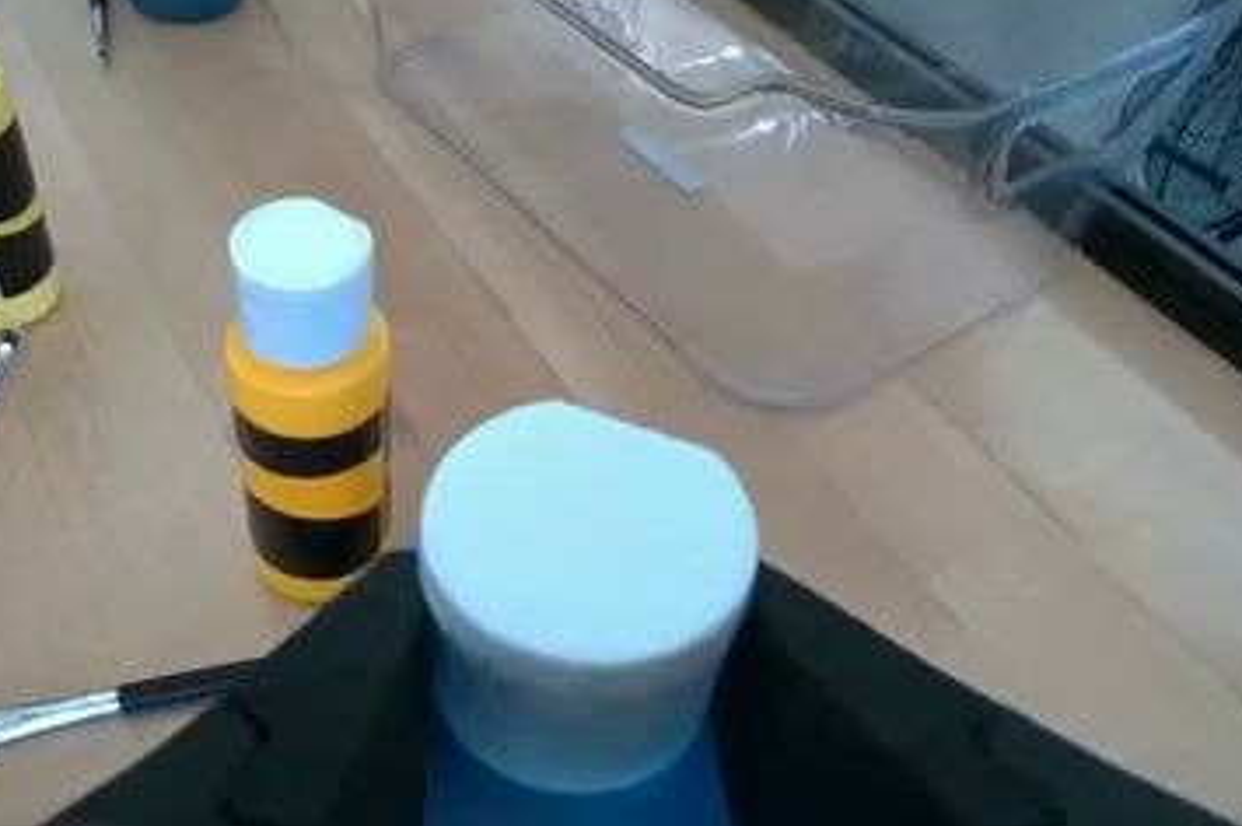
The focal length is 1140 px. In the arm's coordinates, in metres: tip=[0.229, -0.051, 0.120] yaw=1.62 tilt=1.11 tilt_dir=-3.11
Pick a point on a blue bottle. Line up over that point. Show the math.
Blue bottle: at (568, 810)
Where the gripper would land: (584, 602)
Gap right in the picture ≈ -0.003 m
Gap up in the picture ≈ -0.020 m
Picture right, in the arm's axes = (cos(yaw), sin(yaw)) = (cos(1.62), sin(1.62)) = (-0.049, 0.999)
Picture up, in the arm's axes = (-sin(yaw), cos(yaw)) = (-0.999, -0.049)
Move = gap right · picture right + gap up · picture up = -0.003 · (-0.049, 0.999) + (-0.020) · (-0.999, -0.049) = (0.020, -0.002) m
Target = tip + move = (0.229, -0.051) + (0.020, -0.002) = (0.249, -0.053) m
Length of the move = √(0.020² + (-0.002)²) = 0.02010 m
Already lined up (within 0.02 m)? 0.02010 ≥ 0.02, so no
